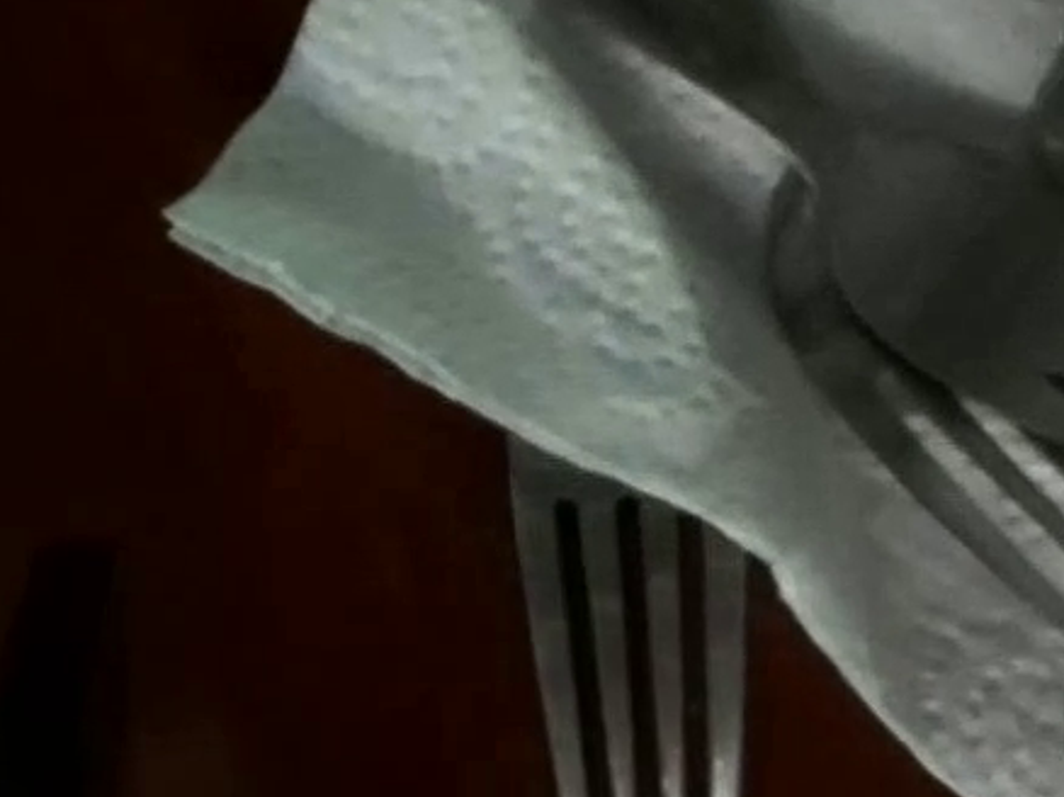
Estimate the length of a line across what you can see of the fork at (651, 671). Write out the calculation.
Actual size ≈ 2.4 cm
Opposite edges: (539, 684), (745, 661)
Size in the image = √((745 − 539)² + (684 − 661)²) = 207 px
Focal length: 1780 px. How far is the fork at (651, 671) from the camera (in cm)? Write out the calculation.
Distance = focal length × actual size / size in the image = 1780 × 2.4 / 207 = 20.6 cm
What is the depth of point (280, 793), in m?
0.214
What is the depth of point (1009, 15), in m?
0.215
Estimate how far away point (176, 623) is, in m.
0.217
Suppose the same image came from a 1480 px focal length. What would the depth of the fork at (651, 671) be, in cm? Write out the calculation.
Distance = focal length × actual size / size in the image = 1480 × 2.4 / 207 = 17.2 cm
